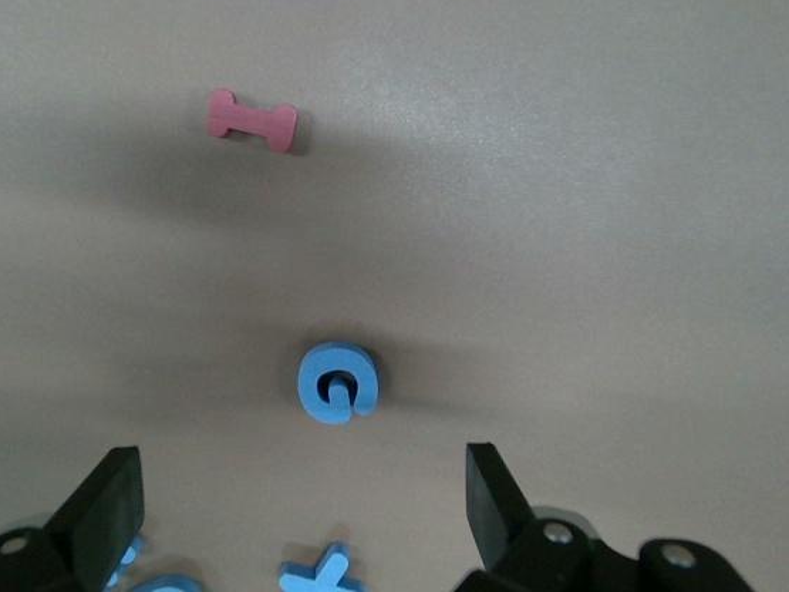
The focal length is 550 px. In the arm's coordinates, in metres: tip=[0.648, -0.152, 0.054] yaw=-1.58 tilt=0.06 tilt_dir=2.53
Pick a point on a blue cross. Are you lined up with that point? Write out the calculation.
Blue cross: pixel (333, 562)
Where the gripper would land: (316, 385)
Offset right in the image: about 0.005 m
Offset up in the image: about -0.080 m
Image right, in the arm's axes = (cos(yaw), sin(yaw)) = (cos(-1.58), sin(-1.58)) = (-0.009, -1.000)
Image up, in the arm's axes = (-sin(yaw), cos(yaw)) = (1.000, -0.009)
Move = offset right * image right + offset up * image up = 0.005 * (-0.009, -1.000) + (-0.080) * (1.000, -0.009) = (-0.080, -0.004) m
Goal = tip + move = (0.648, -0.152) + (-0.080, -0.004) = (0.568, -0.156) m
Length of the move = sqrt((-0.080)^2 + (-0.004)^2) = 0.080 m
Lined up (within 0.02 m)? 0.080 >= 0.02, so no
